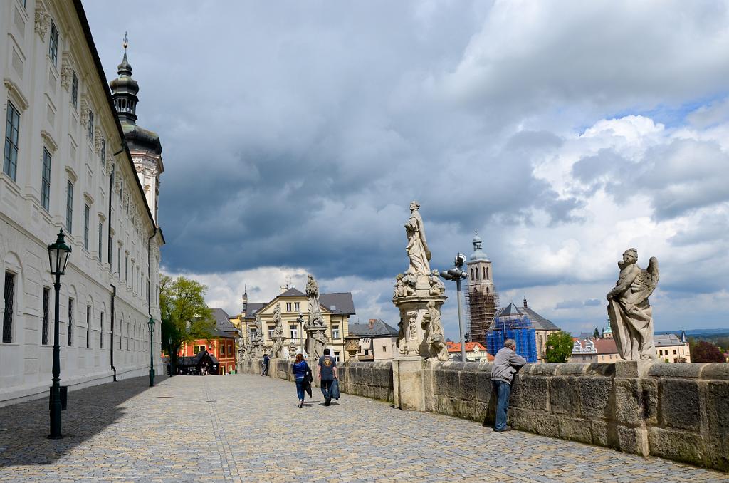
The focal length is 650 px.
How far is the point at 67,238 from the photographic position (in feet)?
69.9

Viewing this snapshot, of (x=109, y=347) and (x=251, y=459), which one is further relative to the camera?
(x=109, y=347)

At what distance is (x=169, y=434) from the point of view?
10898 mm

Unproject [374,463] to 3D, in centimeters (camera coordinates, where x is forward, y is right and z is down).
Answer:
(780, 12, 264)

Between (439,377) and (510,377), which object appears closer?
(510,377)

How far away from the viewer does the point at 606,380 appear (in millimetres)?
8055

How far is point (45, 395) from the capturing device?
16953 millimetres

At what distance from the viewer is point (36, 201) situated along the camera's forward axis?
17.3 m

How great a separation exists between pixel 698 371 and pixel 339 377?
15.6 metres

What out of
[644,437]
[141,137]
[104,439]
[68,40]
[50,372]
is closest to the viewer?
[644,437]

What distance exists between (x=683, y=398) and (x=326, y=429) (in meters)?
6.13

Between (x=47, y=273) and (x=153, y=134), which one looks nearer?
(x=47, y=273)

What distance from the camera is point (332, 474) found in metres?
7.19

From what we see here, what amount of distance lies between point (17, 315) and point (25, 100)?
537 centimetres

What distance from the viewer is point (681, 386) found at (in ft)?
22.6

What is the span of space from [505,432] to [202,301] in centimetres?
6790

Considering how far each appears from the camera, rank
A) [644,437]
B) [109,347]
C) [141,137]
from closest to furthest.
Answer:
[644,437] < [109,347] < [141,137]

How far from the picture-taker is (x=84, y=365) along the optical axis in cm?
2447

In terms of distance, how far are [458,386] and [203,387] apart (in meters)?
19.1

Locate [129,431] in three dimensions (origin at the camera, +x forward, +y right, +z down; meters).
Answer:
(11.16, -4.00, 3.23)

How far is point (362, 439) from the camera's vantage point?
32.2 ft

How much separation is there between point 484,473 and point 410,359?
7221 mm

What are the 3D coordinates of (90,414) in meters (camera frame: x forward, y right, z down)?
(13.77, -5.76, 3.65)
